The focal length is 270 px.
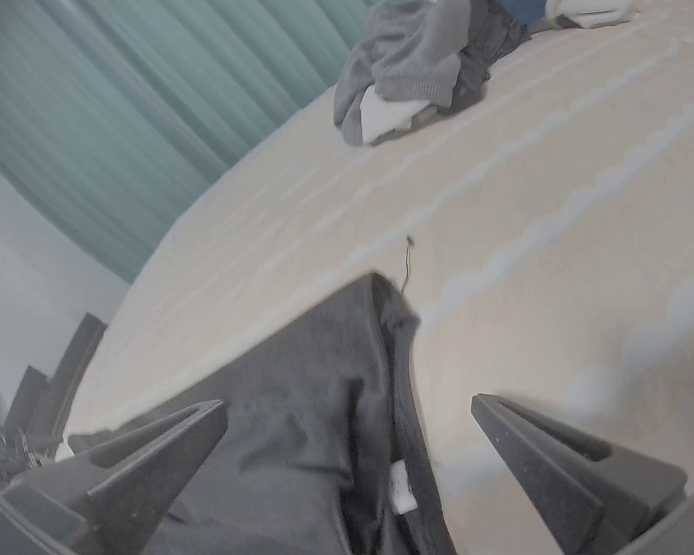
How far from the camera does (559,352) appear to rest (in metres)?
0.091

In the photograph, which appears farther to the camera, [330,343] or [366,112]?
[366,112]

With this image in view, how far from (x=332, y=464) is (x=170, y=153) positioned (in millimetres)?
1914

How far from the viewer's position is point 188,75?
1.114 meters

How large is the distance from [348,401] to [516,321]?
8.8cm

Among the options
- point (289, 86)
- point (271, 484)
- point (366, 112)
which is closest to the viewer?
point (271, 484)

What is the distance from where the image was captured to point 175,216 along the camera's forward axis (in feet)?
5.669

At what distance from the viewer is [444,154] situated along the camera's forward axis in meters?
0.218

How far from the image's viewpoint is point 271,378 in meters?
0.165

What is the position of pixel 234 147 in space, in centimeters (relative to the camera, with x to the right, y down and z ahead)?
(-67.8, -78.4, 145.0)

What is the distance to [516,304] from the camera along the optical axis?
11.5cm

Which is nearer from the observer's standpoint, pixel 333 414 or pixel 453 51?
pixel 333 414

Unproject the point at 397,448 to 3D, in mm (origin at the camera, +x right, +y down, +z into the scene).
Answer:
(23, 76, 107)

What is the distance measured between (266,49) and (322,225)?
4.731 ft

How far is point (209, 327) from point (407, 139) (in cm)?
31.0

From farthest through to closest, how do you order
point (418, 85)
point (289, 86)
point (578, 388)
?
1. point (289, 86)
2. point (418, 85)
3. point (578, 388)

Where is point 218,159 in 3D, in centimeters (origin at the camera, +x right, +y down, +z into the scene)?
(-79.9, -73.2, 148.8)

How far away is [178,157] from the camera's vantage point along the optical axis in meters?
1.433

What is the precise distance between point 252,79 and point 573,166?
5.224 feet

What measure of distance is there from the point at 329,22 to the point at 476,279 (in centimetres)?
156.3

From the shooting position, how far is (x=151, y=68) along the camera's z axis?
1035mm

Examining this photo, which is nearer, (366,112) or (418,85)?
(418,85)

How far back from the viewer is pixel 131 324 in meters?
0.590
